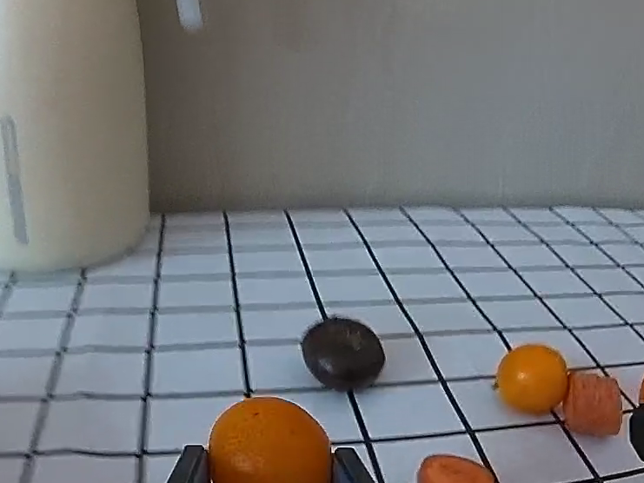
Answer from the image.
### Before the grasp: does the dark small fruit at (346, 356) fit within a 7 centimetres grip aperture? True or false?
true

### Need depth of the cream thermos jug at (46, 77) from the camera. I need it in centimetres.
34.3 centimetres

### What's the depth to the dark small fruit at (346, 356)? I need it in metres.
0.291 metres

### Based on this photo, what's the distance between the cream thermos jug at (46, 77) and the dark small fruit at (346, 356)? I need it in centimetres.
23.0 centimetres

